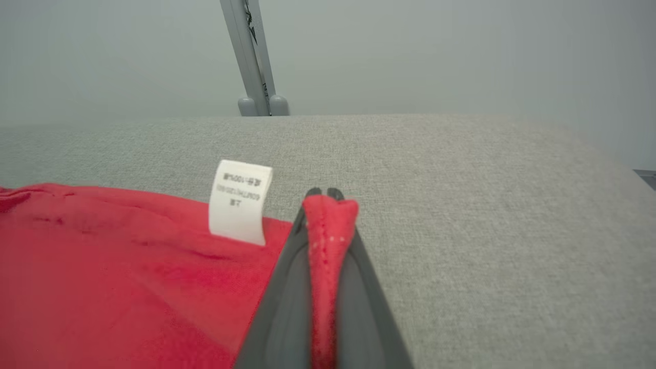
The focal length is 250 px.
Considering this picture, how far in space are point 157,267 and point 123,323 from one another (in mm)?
28

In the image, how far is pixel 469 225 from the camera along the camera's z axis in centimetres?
16.1

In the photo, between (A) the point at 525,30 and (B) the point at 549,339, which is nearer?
(B) the point at 549,339

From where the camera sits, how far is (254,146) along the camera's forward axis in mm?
229

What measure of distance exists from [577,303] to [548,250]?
31mm

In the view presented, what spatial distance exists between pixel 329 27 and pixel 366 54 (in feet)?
0.276

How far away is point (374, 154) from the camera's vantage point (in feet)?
0.708

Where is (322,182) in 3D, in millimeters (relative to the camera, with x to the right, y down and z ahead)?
(-3, 1, 191)

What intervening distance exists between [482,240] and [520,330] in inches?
2.00

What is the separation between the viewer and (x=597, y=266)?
0.141 m

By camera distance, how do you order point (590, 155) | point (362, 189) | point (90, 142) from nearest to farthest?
point (362, 189) → point (590, 155) → point (90, 142)

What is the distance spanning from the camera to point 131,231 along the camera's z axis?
0.147 meters

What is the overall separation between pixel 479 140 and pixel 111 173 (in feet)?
1.069

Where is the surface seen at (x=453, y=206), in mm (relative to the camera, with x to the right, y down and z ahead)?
(88, 18, 172)

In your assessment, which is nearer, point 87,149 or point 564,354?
point 564,354

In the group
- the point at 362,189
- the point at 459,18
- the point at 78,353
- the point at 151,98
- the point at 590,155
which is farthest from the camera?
the point at 151,98

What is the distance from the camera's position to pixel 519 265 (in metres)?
0.142

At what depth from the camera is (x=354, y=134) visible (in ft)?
0.796

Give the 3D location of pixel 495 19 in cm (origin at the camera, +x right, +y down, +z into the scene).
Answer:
(29.1, -27.8, 41.8)

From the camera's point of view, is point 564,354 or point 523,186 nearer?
point 564,354

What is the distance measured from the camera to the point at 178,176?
20.0 centimetres

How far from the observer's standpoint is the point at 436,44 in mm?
456

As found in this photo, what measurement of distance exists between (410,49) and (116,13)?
551 millimetres
